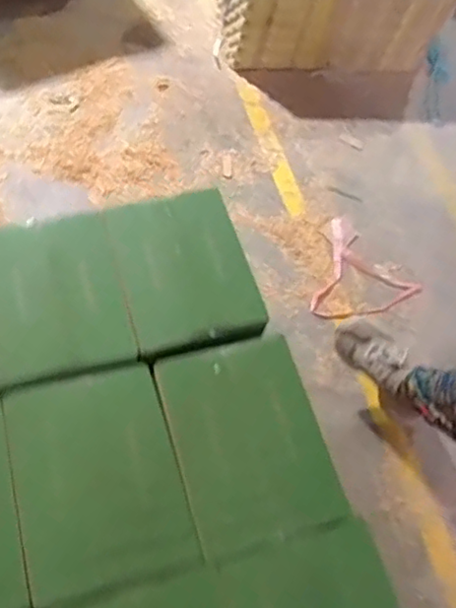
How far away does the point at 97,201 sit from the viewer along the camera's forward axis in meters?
1.643

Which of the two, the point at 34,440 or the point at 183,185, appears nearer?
the point at 34,440

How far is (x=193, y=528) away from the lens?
76.3cm

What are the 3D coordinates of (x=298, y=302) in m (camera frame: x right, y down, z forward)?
(0.172, -0.007, 1.565)

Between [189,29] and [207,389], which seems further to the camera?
[189,29]

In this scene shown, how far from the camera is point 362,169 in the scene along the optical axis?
5.956 feet

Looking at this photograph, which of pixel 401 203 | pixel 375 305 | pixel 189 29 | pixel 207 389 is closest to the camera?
pixel 207 389

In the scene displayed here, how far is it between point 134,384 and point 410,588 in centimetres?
77.0

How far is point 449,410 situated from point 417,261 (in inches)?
24.82

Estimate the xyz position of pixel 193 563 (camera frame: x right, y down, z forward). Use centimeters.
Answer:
(-4.1, 29.8, 74.9)

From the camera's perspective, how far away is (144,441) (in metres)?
0.789

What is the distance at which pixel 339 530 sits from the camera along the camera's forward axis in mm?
783

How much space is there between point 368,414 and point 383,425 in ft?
0.129

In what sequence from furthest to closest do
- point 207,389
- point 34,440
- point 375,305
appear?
point 375,305 > point 207,389 > point 34,440

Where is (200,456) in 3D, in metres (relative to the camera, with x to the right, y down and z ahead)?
(-0.035, 0.189, 0.798)

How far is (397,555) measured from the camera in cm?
128.4

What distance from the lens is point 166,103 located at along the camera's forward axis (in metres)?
1.888

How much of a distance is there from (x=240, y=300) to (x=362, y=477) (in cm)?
60.4

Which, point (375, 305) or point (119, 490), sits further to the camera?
point (375, 305)

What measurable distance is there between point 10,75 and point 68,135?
0.776 metres

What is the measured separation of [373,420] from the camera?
1.432 metres

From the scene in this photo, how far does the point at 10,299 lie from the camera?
837 millimetres

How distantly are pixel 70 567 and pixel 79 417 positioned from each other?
166 millimetres
